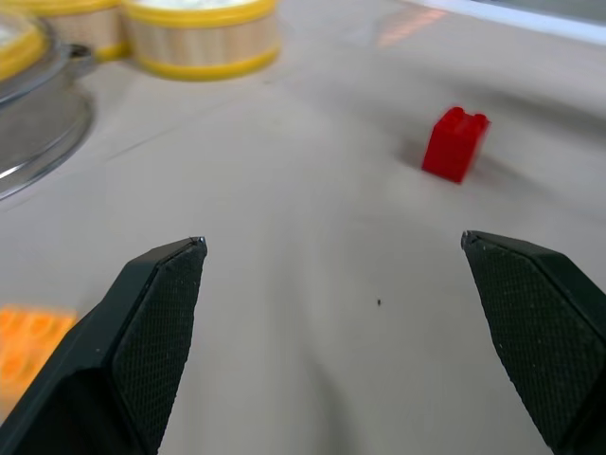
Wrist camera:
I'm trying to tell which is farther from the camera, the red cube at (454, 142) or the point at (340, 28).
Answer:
point at (340, 28)
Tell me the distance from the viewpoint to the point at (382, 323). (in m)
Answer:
0.188
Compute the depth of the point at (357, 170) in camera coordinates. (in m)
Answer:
0.290
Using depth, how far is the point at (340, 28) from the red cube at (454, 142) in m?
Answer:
0.381
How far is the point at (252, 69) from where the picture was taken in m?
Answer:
0.419
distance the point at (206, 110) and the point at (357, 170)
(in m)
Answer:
0.176
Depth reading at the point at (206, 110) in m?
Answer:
0.371
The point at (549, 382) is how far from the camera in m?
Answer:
0.067
